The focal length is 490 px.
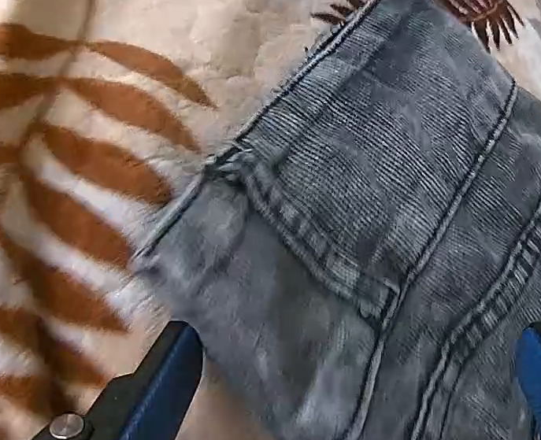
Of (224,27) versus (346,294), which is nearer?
(346,294)

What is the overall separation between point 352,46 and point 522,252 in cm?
9.1

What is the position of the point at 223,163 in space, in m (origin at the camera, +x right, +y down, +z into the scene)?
(-0.013, -0.015, 0.130)

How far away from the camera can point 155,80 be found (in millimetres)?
136

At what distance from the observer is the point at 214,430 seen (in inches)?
4.95

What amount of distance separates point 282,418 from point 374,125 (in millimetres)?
90

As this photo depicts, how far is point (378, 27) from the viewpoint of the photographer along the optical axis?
15.6 centimetres

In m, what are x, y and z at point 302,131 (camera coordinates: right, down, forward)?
(0.009, -0.026, 0.140)

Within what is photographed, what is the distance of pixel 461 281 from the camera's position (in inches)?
5.45

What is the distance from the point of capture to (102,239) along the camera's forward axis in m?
0.121

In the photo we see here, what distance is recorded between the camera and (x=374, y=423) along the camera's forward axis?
120 millimetres

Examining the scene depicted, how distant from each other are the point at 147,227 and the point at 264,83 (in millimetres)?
65

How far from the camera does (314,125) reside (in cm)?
14.1

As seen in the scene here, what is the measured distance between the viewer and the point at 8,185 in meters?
0.110

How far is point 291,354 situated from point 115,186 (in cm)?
6.3

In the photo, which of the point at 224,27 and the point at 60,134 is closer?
the point at 60,134

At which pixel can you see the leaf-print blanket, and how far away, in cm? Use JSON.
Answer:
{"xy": [42, 37], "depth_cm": 12.0}
